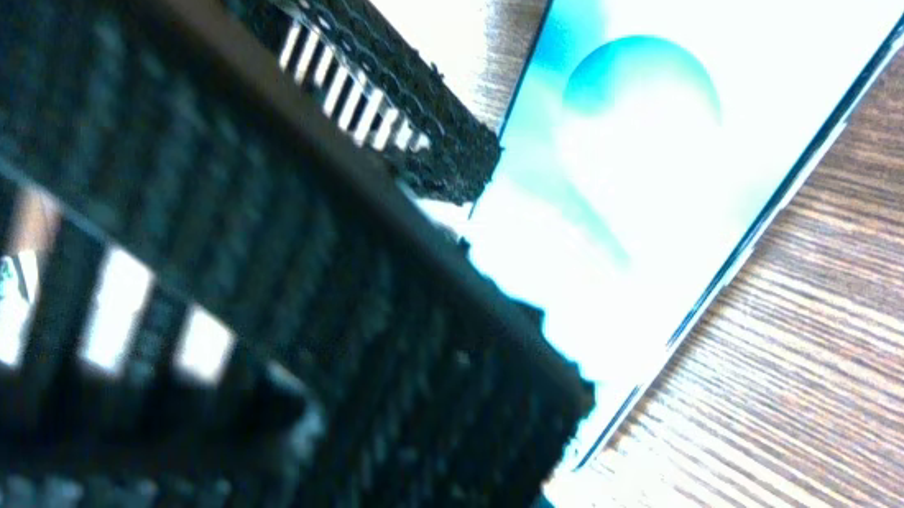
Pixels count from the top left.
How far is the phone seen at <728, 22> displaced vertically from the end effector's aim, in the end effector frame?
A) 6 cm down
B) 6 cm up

B

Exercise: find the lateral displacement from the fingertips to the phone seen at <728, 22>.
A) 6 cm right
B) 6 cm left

A

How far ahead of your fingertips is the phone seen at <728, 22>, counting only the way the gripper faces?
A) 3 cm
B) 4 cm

B

